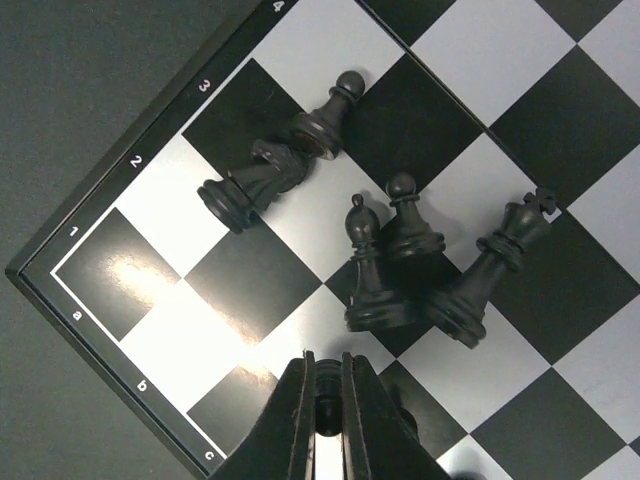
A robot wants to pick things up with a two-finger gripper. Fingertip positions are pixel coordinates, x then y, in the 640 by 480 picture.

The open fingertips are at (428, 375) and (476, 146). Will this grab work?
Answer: Yes

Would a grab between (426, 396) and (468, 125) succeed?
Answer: Yes

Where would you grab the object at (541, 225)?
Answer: [[302, 242], [544, 299]]

